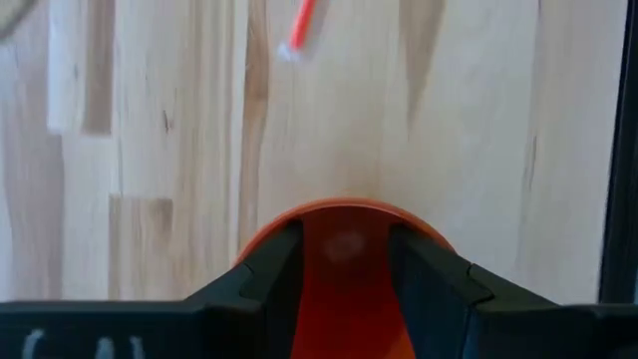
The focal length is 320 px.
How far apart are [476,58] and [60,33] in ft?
0.888

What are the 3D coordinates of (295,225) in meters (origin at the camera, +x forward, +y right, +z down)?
(0.100, -0.008, 0.013)

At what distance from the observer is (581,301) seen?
0.209m

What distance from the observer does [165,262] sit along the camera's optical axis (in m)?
0.214

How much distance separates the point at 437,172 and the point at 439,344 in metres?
0.153

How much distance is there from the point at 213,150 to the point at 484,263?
0.631 feet

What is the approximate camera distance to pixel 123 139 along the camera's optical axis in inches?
8.32

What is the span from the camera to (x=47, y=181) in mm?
213

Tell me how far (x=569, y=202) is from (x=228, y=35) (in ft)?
0.808

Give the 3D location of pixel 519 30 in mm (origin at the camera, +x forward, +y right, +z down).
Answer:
(204, 127, -98)

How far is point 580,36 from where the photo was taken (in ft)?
0.667

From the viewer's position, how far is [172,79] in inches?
8.23

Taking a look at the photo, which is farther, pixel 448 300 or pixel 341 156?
pixel 341 156

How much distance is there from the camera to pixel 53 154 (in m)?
0.213

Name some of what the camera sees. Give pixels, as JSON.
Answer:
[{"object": "orange cup", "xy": [343, 298]}]

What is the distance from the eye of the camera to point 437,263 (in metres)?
0.074

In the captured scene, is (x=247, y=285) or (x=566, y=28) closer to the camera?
(x=247, y=285)
